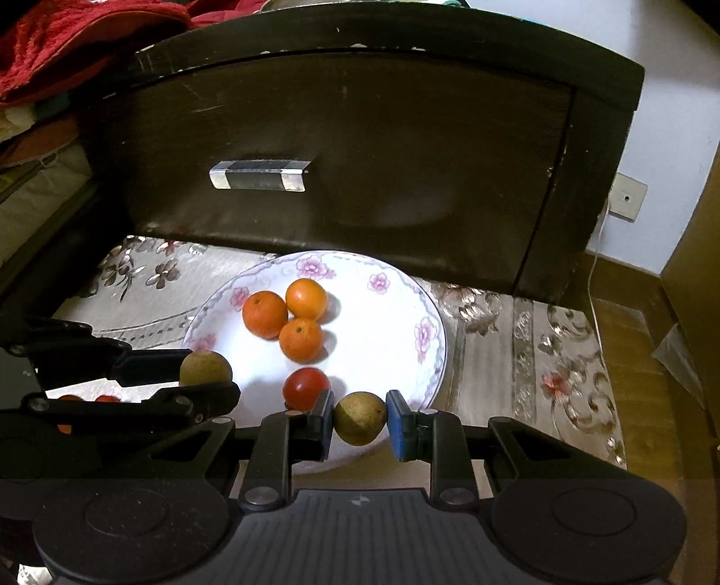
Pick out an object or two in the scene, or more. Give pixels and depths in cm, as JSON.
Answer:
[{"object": "floral cloth", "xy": [540, 341], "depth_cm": 24.3}]

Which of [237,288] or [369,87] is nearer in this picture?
[369,87]

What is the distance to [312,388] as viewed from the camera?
0.192 meters

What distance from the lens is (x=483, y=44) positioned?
138 millimetres

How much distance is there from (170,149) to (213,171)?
70 mm

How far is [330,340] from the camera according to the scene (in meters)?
0.244

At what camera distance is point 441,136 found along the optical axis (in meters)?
0.196

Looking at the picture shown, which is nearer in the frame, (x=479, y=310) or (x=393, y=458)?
(x=393, y=458)

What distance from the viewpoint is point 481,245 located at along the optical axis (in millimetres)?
250

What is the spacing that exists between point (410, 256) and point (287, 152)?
13.3 cm

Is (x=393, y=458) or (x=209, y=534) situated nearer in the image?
(x=209, y=534)

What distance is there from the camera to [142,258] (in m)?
0.323

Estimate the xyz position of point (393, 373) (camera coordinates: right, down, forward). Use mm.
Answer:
(20, 37, 219)

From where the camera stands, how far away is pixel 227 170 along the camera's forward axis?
238 millimetres

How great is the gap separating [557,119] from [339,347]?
0.221 meters

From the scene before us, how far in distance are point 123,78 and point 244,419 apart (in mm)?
327

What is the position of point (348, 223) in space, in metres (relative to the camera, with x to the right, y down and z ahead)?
(-0.012, -0.079, 0.272)

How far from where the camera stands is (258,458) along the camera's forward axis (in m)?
0.069
